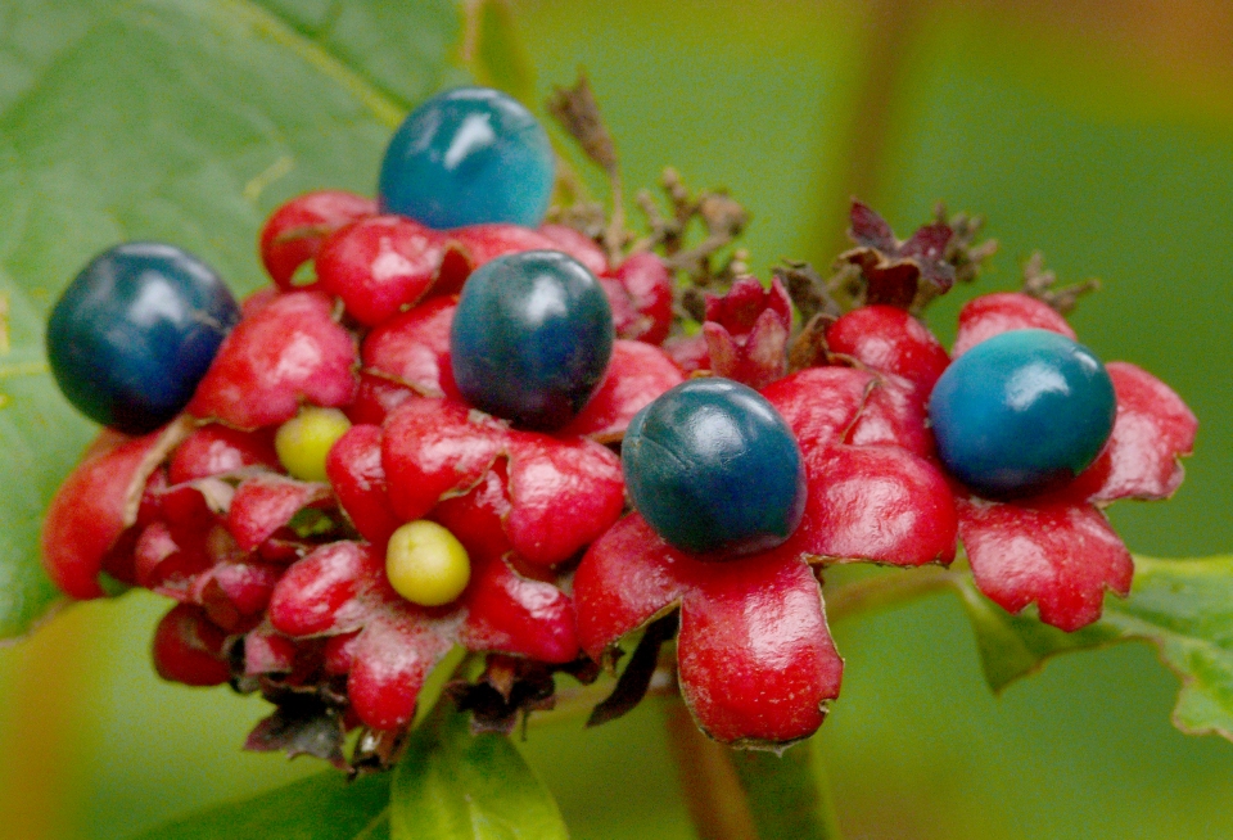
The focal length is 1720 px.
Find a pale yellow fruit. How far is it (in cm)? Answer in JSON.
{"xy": [427, 564], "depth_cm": 6.7}
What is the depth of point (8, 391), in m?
0.090
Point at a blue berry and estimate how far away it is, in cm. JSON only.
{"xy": [1023, 412], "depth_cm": 6.6}
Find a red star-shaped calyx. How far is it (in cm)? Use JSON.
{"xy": [777, 588], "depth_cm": 6.2}
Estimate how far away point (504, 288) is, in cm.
6.7
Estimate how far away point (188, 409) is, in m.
0.074
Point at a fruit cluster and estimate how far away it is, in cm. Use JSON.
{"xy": [543, 443], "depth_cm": 6.7}
